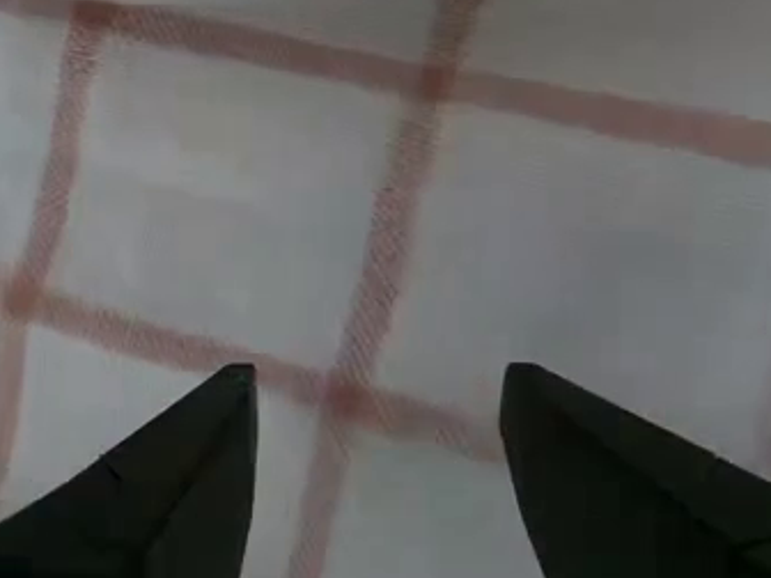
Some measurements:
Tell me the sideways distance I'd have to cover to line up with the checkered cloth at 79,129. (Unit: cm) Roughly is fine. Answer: left by 6 centimetres
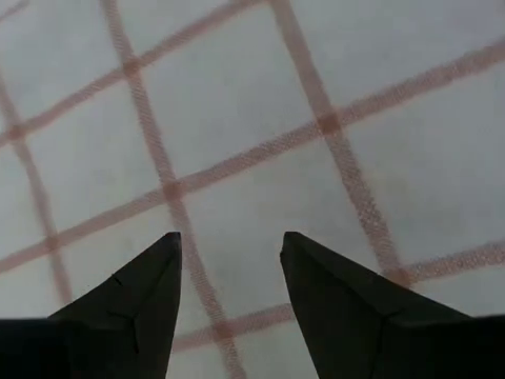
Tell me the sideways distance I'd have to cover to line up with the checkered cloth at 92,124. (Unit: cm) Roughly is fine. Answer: left by 7 centimetres
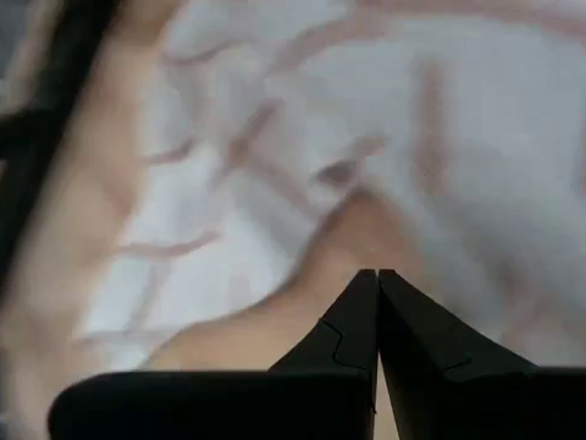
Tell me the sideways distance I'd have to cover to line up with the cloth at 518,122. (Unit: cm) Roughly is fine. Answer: right by 5 centimetres
